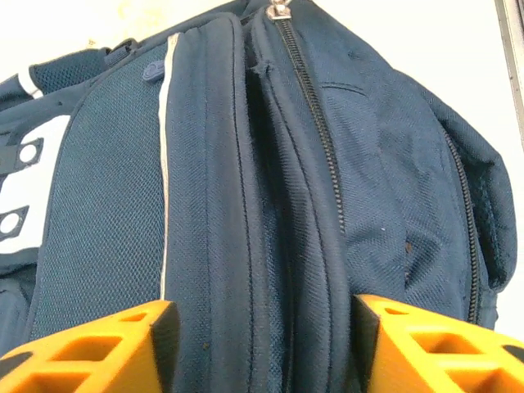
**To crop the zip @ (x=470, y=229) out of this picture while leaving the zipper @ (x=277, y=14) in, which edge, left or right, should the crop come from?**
right

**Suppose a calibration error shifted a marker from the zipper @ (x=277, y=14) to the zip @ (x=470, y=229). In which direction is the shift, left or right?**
right

